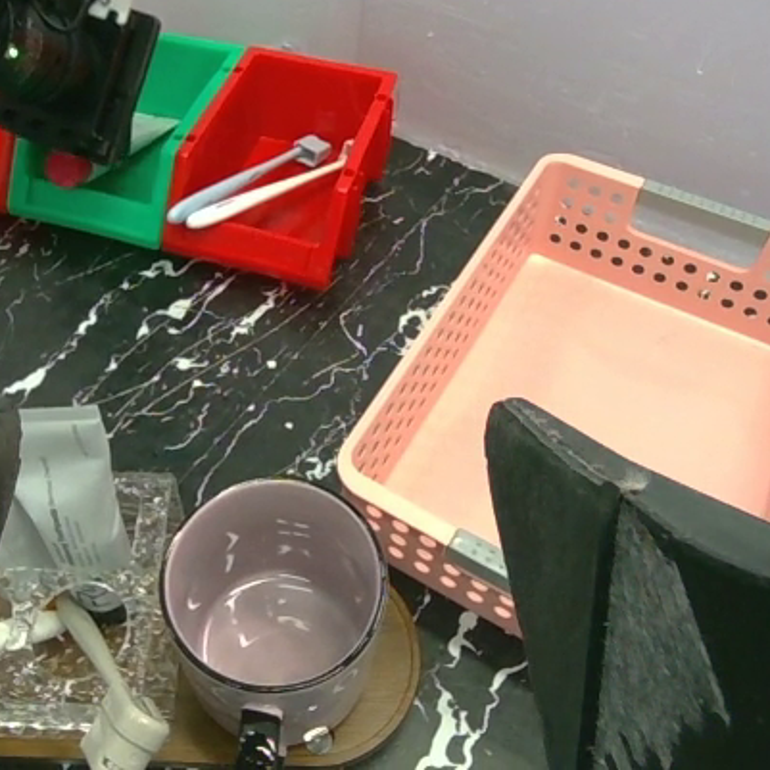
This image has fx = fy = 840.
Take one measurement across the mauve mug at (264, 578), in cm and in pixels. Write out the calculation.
True size ≈ 10.3 cm
Edges: (219, 495), (342, 719)
Size in the image = sqrt((342 - 219)^2 + (719 - 495)^2) = 256 px
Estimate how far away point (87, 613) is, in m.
0.33
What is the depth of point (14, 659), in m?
0.31
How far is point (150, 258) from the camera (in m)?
0.60
